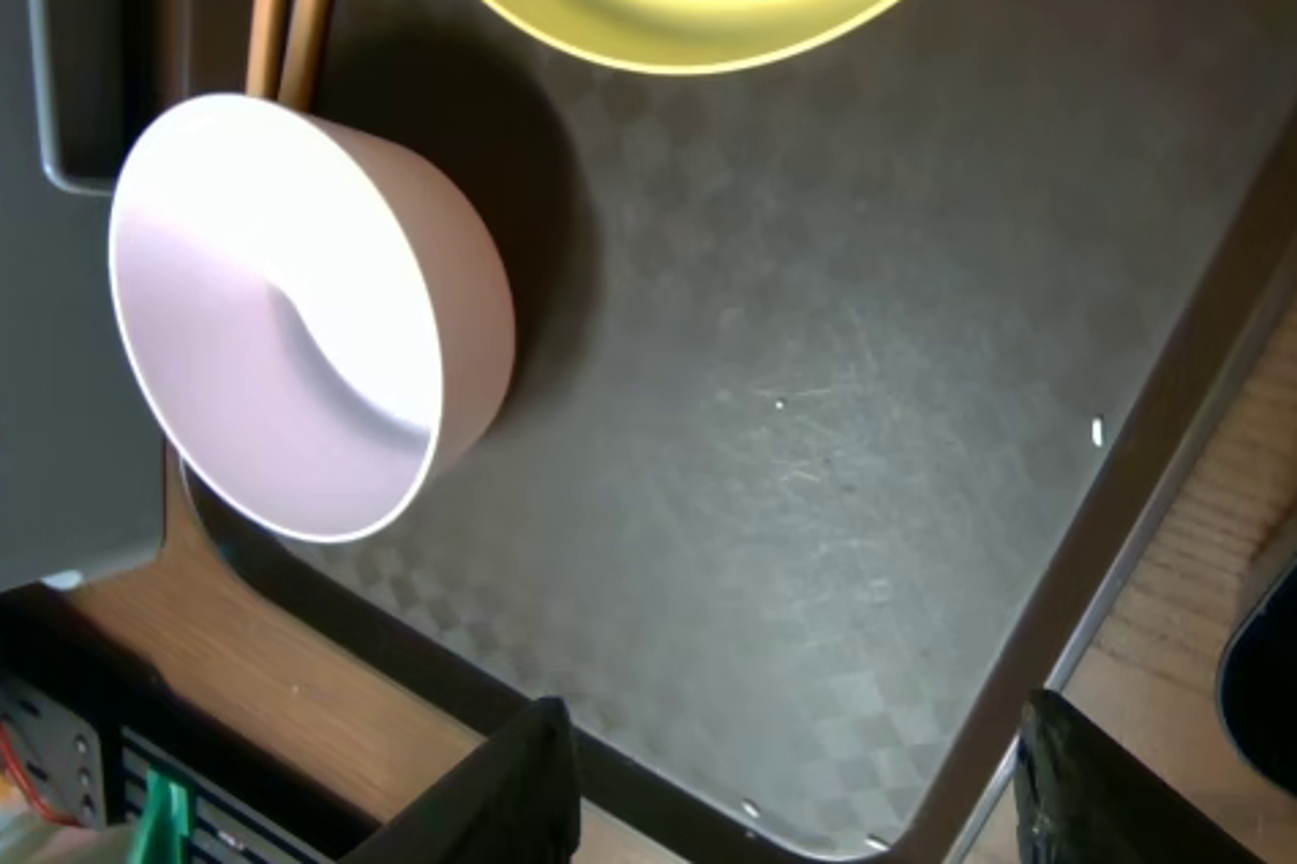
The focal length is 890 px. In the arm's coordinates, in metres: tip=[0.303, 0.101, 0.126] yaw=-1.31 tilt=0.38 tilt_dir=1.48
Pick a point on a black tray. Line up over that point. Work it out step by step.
Black tray: pixel (905, 260)
Spot straight below the gripper: (980, 434)
Offset right in the picture ≈ -0.020 m
Offset up in the picture ≈ 0.042 m
Picture right, in the arm's axes = (cos(yaw), sin(yaw)) = (cos(-1.31), sin(-1.31)) = (0.258, -0.966)
Picture up, in the arm's axes = (-sin(yaw), cos(yaw)) = (0.966, 0.258)
Move = offset right * picture right + offset up * picture up = -0.020 * (0.258, -0.966) + 0.042 * (0.966, 0.258) = (0.035, 0.030) m
New position = tip + move = (0.303, 0.101) + (0.035, 0.030) = (0.338, 0.131) m
Distance to move = sqrt(0.035^2 + 0.030^2) = 0.046 m
Lined up before the move (within 0.02 m)? 0.046 >= 0.02, so no
